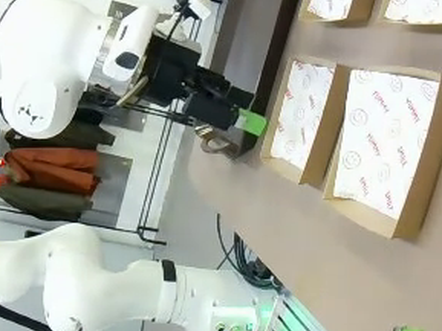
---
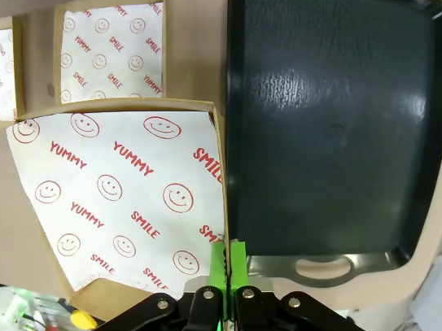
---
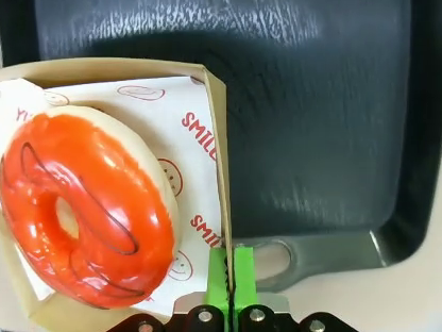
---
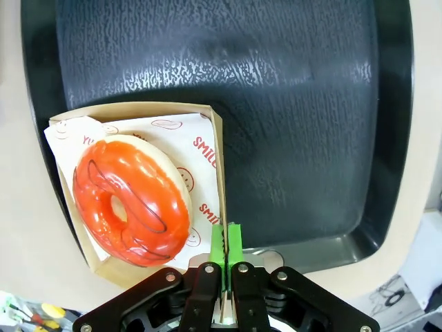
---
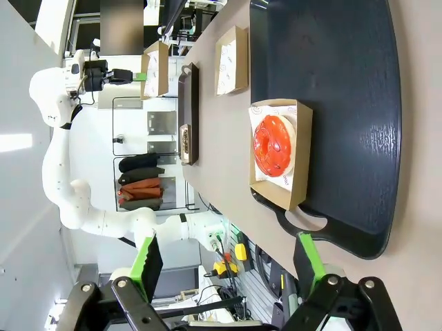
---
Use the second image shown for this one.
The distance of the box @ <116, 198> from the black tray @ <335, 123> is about 267 mm.
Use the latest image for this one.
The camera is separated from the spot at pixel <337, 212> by 282 mm.
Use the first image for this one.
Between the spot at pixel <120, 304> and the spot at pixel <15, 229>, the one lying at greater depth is the spot at pixel <15, 229>.
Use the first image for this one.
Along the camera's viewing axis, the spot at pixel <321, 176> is 636 mm out.
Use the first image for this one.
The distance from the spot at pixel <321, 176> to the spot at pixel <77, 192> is 3742 mm.
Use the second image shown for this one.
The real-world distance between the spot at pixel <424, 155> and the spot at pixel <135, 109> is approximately 375 mm.
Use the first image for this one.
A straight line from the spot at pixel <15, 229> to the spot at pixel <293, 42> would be 3844 mm long.
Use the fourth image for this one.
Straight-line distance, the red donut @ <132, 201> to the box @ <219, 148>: 57 mm.
